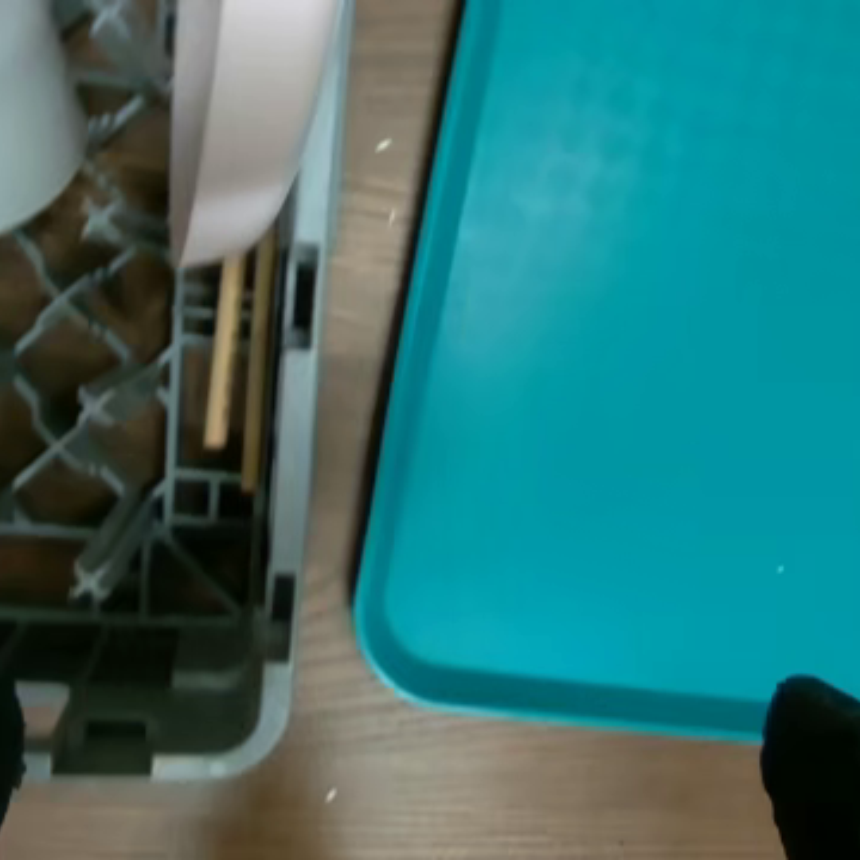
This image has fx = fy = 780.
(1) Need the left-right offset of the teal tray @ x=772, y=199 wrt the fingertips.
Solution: Close to 16.2 cm to the right.
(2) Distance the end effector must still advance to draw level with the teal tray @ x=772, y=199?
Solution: 27.0 cm ahead.
